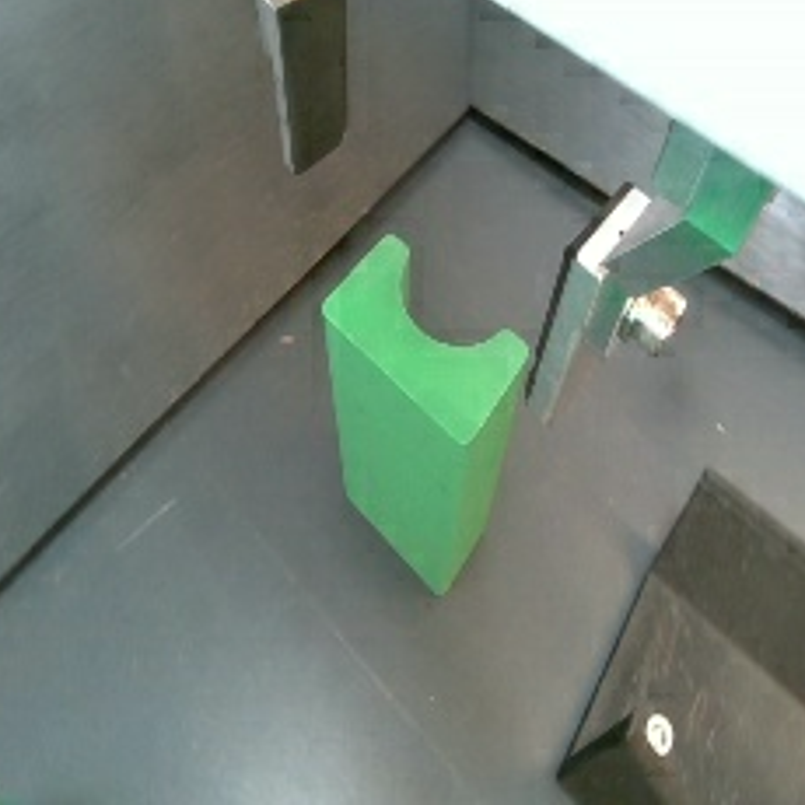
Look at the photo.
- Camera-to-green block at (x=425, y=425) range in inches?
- 6.5 in
